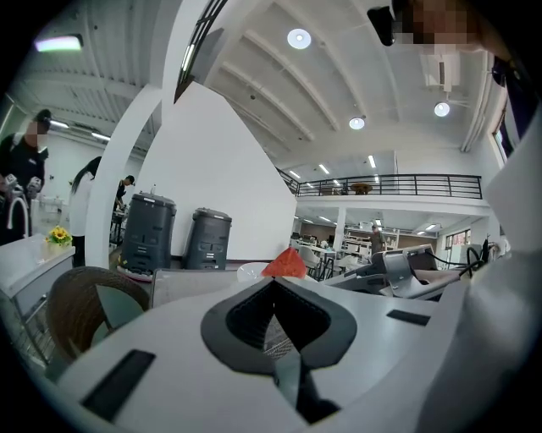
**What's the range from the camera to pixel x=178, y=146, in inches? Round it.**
70in

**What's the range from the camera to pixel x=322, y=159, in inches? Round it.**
225in

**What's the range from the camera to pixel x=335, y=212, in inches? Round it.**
221in

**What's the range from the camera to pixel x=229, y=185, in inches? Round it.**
100in

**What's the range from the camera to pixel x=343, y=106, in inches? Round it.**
150in

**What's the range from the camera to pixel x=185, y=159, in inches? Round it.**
75in

